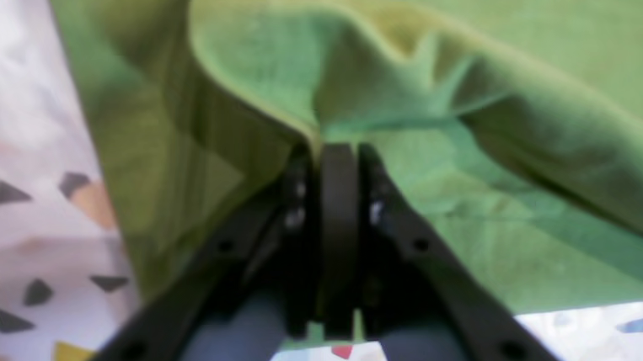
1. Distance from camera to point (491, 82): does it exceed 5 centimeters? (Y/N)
Y
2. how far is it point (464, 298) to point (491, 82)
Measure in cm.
7.5
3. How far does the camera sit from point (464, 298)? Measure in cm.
7.3
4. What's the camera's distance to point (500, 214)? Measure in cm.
15.1
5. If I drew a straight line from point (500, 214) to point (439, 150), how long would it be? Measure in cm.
3.4
